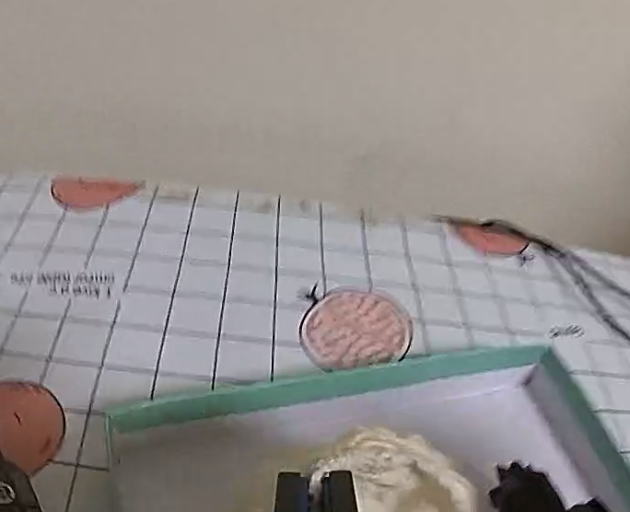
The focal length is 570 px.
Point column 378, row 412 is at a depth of 26.4 centimetres.
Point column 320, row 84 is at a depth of 40.4 centimetres.
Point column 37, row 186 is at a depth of 37.4 centimetres.
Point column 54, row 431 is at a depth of 23.2 centimetres.
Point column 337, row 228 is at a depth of 38.3 centimetres.
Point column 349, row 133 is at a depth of 42.6 centimetres.
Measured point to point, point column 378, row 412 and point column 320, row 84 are 24.7 centimetres apart.
